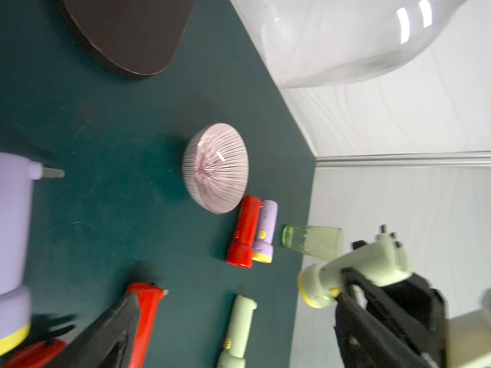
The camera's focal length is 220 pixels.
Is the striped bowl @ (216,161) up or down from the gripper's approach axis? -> down
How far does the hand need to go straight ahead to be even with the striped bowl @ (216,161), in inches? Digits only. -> 9.7
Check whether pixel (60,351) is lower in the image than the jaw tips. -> yes
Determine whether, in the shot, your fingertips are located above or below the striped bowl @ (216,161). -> below
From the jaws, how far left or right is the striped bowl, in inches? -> 1.3 to the left
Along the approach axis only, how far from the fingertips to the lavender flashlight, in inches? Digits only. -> 10.7
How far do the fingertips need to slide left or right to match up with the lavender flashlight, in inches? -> 2.1 to the right
